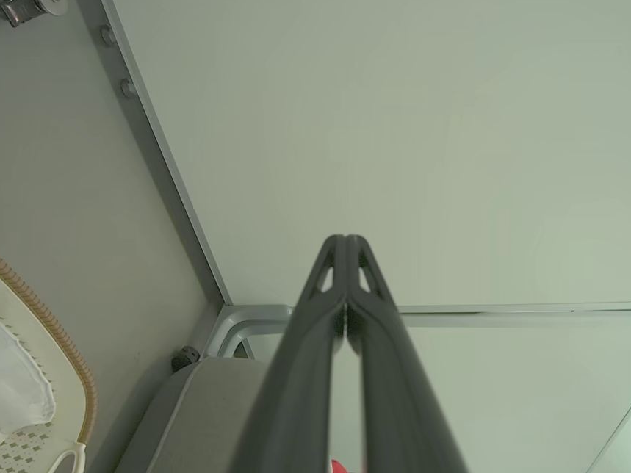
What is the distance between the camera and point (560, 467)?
~1161mm

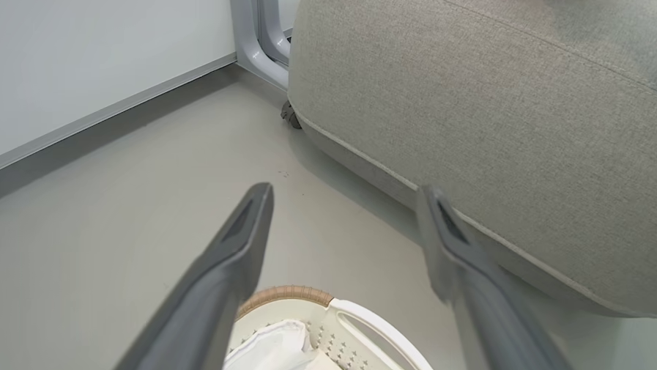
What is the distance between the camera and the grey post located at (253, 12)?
~747mm

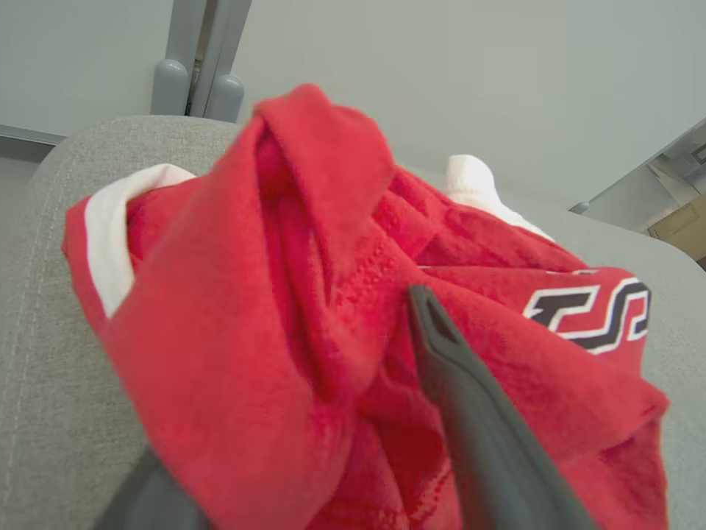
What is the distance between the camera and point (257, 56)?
~493mm

